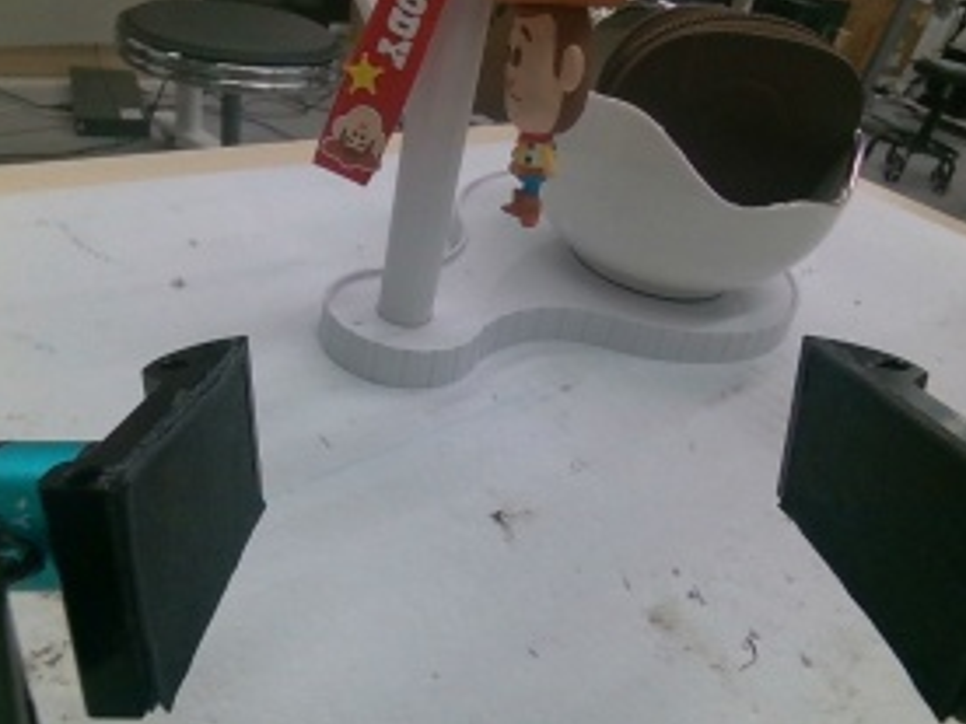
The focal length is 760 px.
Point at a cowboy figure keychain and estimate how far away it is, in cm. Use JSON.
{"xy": [537, 64], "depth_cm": 19.8}
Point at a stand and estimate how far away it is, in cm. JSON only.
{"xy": [554, 320], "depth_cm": 29.8}
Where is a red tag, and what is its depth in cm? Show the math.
Location: (390, 64)
Edge pixels: (353, 49), (418, 75)
Apparent size = sqrt((418 - 353)^2 + (75 - 49)^2) = 70 px
True size ≈ 1.8 cm
Depth = focal length * true size / apparent size = 760 * 1.8 / 70 = 19.5 cm
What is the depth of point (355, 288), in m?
0.280
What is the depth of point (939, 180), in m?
2.887
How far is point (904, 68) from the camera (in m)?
3.331
